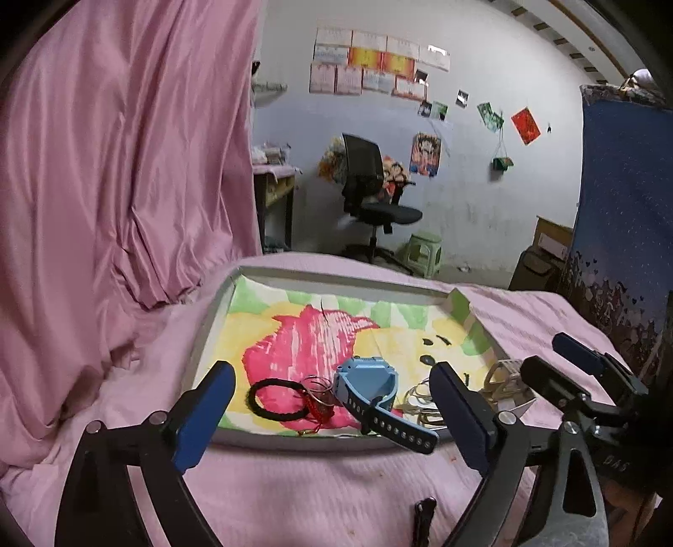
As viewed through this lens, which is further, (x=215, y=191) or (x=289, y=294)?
(x=215, y=191)

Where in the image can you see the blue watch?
(370, 391)

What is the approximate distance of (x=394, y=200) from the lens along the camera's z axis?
190.2 centimetres

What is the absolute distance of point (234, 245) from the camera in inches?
33.37

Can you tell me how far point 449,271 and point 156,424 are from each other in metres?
2.384

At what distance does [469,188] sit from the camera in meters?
1.936

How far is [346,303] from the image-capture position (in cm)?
37.5

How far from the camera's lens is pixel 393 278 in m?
0.529

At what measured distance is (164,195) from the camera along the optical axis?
2.019 feet

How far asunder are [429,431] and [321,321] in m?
0.211

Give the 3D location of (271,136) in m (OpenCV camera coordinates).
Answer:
(-0.482, -1.240, 1.738)

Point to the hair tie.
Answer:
(274, 400)

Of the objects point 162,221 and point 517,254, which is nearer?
point 162,221

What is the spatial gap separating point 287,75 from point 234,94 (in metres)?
1.233

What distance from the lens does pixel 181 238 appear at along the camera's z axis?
0.631m

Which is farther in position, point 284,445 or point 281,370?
point 281,370

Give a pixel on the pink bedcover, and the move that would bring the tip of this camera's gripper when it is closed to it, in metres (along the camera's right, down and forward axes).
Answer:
(295, 488), offset (-0.026, 0.100, 0.010)

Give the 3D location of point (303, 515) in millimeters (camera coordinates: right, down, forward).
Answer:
(-19, 144, 121)

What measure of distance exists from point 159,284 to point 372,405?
0.581m

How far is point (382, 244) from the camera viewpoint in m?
2.113
